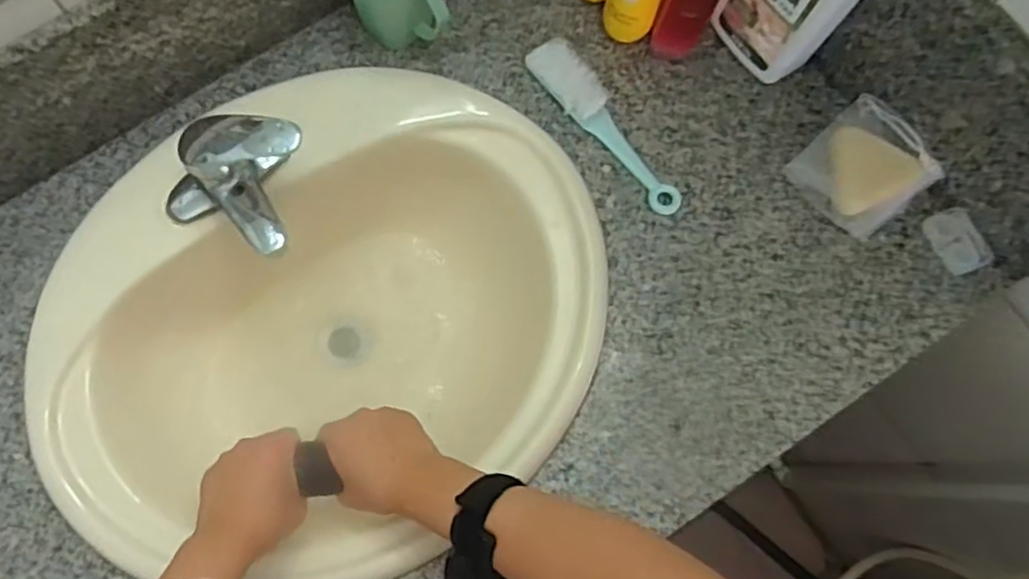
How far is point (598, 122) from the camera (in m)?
0.66
